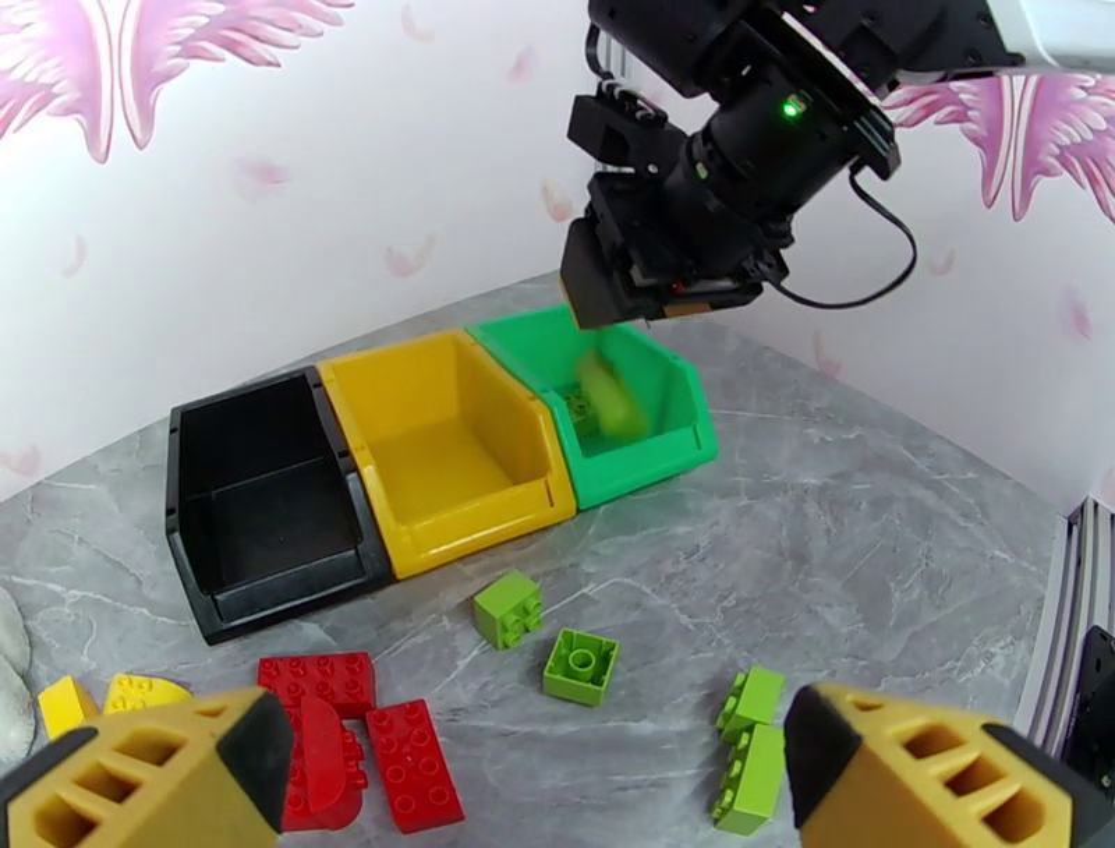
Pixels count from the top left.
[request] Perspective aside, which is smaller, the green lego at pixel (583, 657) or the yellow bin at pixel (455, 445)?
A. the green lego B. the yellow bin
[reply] A
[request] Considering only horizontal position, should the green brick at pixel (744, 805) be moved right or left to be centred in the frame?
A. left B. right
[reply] A
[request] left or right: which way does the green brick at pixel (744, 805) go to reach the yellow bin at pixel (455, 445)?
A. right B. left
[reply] B
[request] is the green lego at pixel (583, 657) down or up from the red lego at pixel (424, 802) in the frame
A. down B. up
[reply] B
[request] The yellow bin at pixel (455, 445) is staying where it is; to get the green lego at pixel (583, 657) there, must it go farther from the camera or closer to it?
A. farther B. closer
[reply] A
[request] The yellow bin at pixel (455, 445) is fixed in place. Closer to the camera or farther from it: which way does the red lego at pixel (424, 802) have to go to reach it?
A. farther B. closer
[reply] A
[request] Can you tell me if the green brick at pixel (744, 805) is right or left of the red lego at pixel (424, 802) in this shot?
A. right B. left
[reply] A
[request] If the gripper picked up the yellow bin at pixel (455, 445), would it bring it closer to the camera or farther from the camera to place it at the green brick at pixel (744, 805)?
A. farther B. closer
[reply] B
